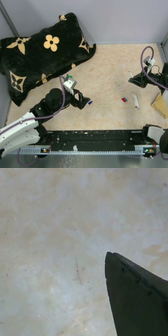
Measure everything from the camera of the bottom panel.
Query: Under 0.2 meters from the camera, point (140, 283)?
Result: yes
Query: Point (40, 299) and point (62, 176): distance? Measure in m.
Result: roughly 0.162 meters
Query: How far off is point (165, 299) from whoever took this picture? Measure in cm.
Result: roughly 9.8 centimeters
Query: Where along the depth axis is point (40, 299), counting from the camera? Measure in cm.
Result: roughly 34.0 centimeters
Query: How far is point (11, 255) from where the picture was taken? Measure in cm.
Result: roughly 33.8 centimeters
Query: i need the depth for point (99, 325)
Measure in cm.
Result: roughly 36.2 centimeters
